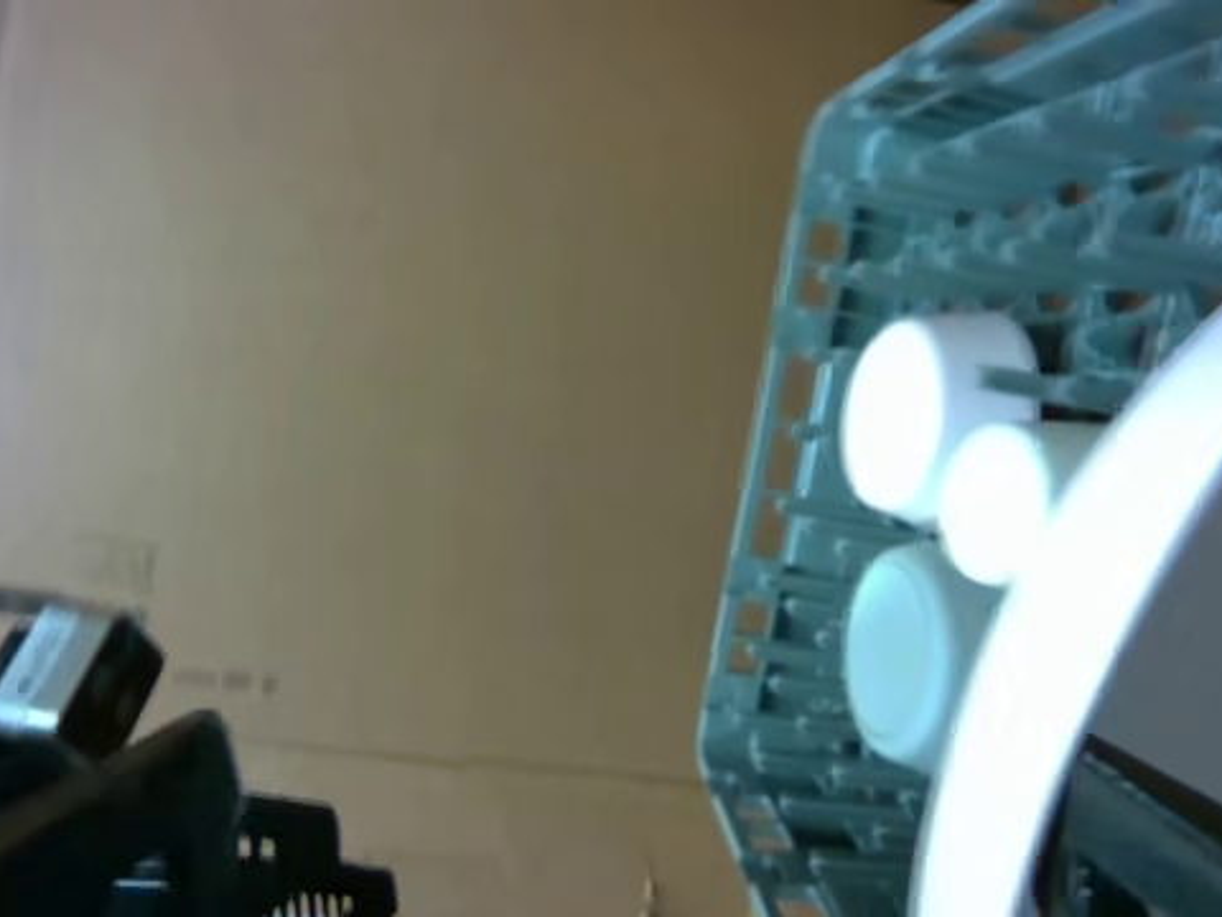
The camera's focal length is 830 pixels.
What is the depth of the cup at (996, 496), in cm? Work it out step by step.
True span ≈ 6.0 cm
Edges: (958, 565), (1038, 423)
Apparent span = √((1038 − 958)² + (565 − 423)²) = 163 px
Depth = focal length × true span / apparent span = 830 × 6.0 / 163 = 30.6 cm
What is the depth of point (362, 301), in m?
0.605
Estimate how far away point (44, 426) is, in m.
0.598
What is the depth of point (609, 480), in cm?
63.5
